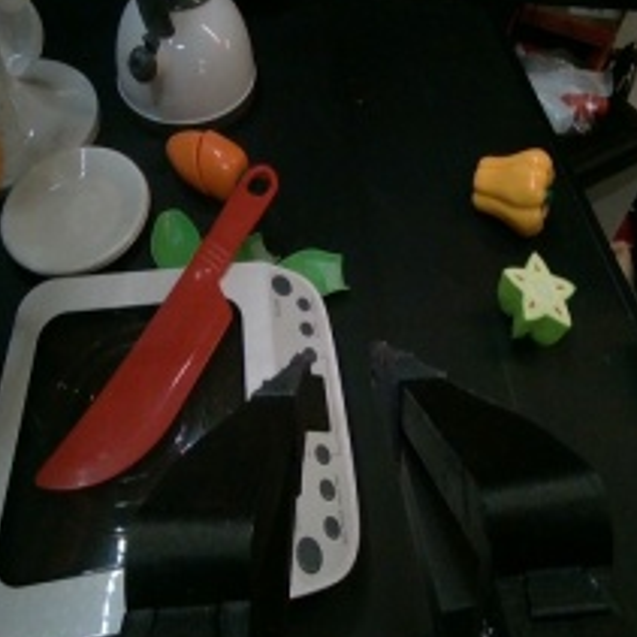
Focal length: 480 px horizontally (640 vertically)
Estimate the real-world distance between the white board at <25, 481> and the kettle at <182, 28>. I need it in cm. about 27.0 cm
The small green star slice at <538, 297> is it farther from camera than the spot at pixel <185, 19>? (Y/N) N
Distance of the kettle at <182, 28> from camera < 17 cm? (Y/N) N
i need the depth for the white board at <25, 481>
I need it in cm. about 22.4 cm
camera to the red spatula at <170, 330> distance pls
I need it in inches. about 10.2 in
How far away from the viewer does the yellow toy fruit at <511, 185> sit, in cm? about 34.5 cm
